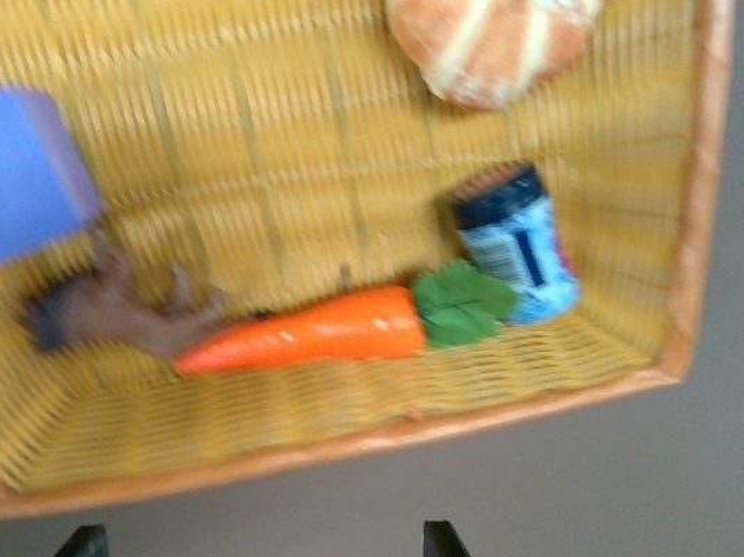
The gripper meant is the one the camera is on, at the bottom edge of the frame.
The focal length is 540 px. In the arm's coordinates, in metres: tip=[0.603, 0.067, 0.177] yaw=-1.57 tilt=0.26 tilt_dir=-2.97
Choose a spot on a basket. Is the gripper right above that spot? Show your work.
Basket: pixel (268, 148)
Spot straight below the gripper: (269, 342)
Error right in the picture ≈ 0.002 m
Error up in the picture ≈ 0.105 m
Picture right, in the arm's axes = (cos(yaw), sin(yaw)) = (cos(-1.57), sin(-1.57)) = (0.001, -1.000)
Picture up, in the arm's axes = (-sin(yaw), cos(yaw)) = (1.000, 0.001)
Move = error right × picture right + error up × picture up = 0.002 × (0.001, -1.000) + 0.105 × (1.000, 0.001) = (0.105, -0.002) m
Target = tip + move = (0.603, 0.067) + (0.105, -0.002) = (0.708, 0.065) m
Length of the move = √(0.105² + (-0.002)²) = 0.105 m
Lined up (within 0.02 m)? 0.105 ≥ 0.02, so no
